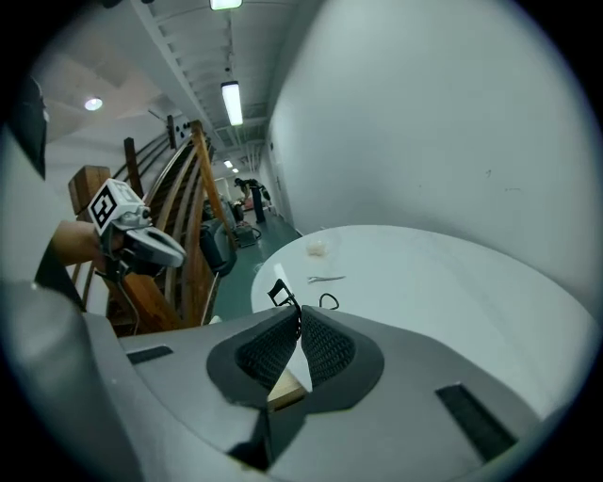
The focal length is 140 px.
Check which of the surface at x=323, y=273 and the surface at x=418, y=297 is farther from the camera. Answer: the surface at x=323, y=273
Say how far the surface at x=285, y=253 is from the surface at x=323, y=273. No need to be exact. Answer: 177 millimeters
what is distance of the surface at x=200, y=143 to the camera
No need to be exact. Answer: 1705 millimeters
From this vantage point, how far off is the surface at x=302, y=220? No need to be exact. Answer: 2154 millimeters
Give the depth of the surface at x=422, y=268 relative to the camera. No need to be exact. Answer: 280 millimeters
